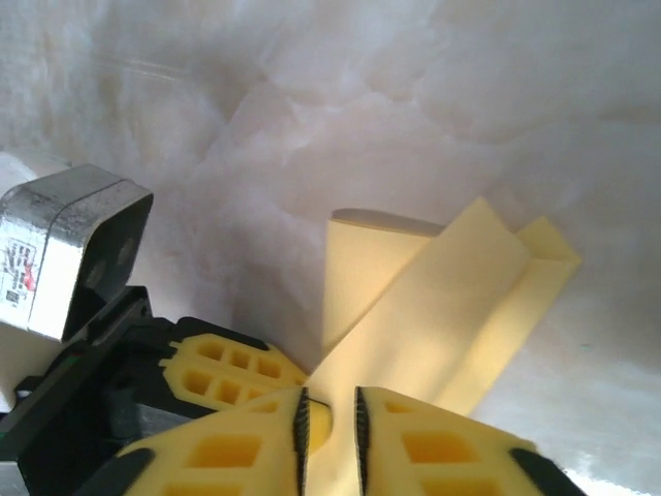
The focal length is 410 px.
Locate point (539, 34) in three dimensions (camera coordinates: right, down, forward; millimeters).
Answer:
(52, -55, 101)

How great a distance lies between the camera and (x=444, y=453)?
71mm

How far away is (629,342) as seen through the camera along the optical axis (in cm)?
9.7

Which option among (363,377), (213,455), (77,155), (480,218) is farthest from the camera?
(77,155)

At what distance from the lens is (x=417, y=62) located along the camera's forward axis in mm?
122

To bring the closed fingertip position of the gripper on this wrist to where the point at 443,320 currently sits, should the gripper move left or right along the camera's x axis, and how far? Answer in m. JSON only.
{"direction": "right", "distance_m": 0.034}

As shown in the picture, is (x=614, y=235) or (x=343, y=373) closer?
(x=614, y=235)

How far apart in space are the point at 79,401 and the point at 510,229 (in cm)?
14.0

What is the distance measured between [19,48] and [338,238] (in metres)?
0.393

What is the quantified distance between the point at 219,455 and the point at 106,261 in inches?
3.29

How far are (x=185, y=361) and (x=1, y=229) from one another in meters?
0.071

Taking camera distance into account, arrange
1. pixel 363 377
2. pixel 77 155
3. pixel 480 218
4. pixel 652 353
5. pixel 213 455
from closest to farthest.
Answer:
1. pixel 213 455
2. pixel 652 353
3. pixel 480 218
4. pixel 363 377
5. pixel 77 155

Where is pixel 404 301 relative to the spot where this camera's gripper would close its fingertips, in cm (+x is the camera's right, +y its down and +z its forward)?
(2.3, -2.0, 3.9)

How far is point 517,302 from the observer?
0.369ft

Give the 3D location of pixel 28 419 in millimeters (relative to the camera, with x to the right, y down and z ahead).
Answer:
(-87, 48, 116)

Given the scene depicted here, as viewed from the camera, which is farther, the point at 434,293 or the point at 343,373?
the point at 343,373

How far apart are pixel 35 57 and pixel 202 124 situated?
0.834ft

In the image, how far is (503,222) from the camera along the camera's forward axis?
0.369ft

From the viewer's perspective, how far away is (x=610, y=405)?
0.332 feet

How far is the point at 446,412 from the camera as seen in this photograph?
0.075 meters

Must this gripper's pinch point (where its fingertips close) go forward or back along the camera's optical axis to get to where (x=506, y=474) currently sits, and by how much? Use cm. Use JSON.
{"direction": "back", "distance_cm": 3.7}

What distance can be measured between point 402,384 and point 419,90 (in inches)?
3.72

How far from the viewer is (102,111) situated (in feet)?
0.877

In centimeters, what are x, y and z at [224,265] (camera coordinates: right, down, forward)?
(-5.2, 0.6, 20.0)

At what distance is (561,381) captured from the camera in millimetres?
108

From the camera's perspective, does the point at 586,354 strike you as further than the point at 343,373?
No

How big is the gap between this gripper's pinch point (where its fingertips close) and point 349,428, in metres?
0.074
